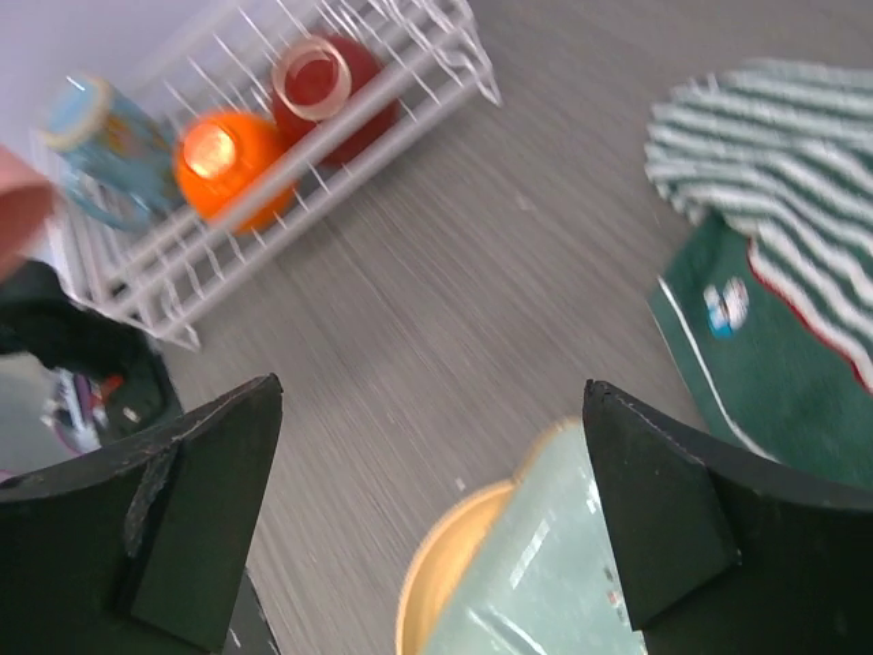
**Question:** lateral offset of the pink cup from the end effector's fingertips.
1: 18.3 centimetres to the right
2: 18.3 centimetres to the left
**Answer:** 2

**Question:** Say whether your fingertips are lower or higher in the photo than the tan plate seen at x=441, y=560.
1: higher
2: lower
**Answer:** 1

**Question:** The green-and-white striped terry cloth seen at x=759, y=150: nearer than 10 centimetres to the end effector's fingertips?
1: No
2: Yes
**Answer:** 1

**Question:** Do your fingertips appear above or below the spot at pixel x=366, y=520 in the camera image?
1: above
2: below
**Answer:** 1

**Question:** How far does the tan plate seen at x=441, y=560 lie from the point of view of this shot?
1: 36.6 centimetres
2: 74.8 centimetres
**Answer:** 1

